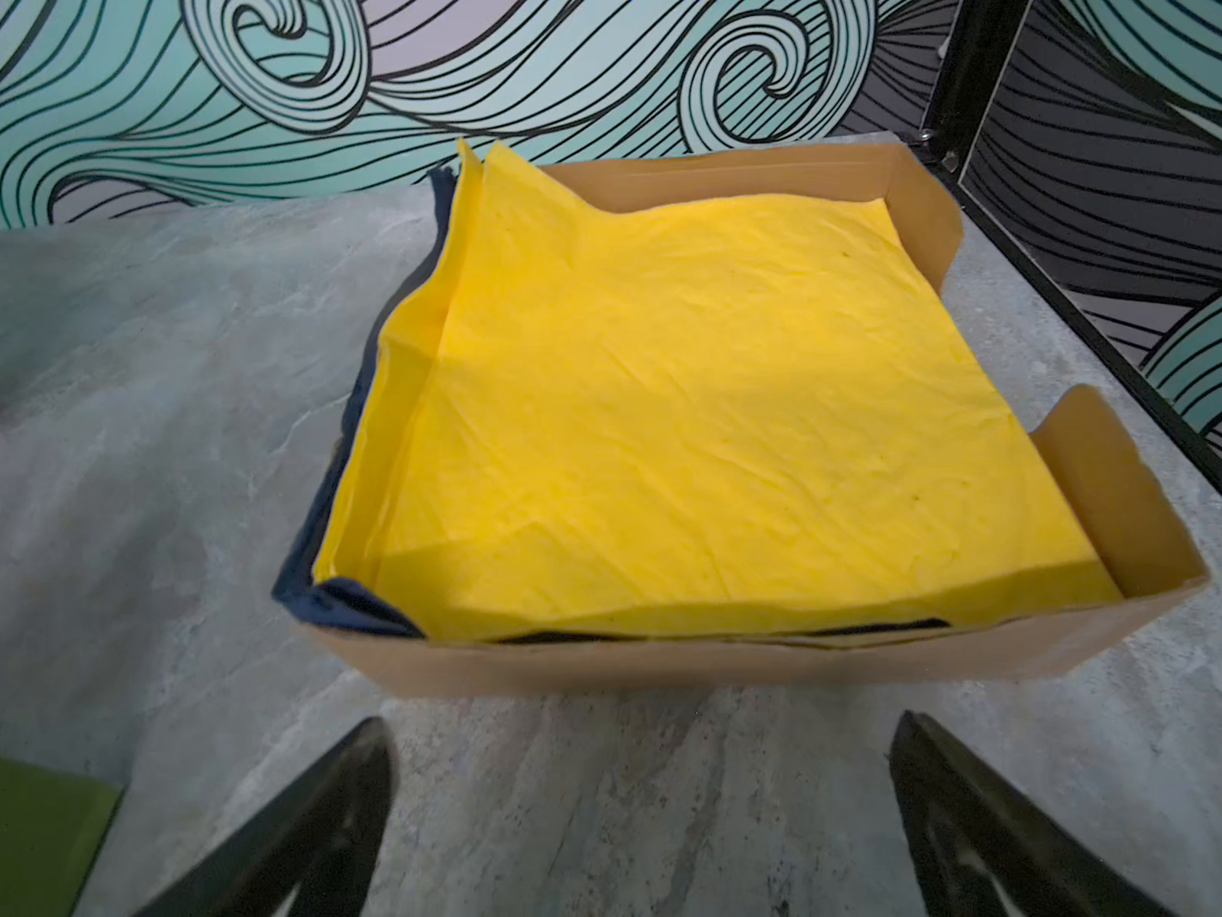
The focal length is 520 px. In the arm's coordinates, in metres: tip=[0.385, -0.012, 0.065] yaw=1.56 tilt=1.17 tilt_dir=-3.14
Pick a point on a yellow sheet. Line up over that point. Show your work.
Yellow sheet: at (689, 425)
Going straight down, the gripper lands at: (643, 802)
Error right in the picture ~ 0.018 m
Error up in the picture ~ 0.091 m
Picture right, in the arm's axes = (cos(yaw), sin(yaw)) = (cos(1.56), sin(1.56)) = (0.011, 1.000)
Picture up, in the arm's axes = (-sin(yaw), cos(yaw)) = (-1.000, 0.011)
Move = error right * picture right + error up * picture up = 0.018 * (0.011, 1.000) + 0.091 * (-1.000, 0.011) = (-0.091, 0.019) m
Goal = tip + move = (0.385, -0.012) + (-0.091, 0.019) = (0.294, 0.007) m
Length of the move = sqrt((-0.091)**2 + 0.019**2) = 0.093 m
Lined up before the move (within 0.02 m)? 0.093 >= 0.02, so no
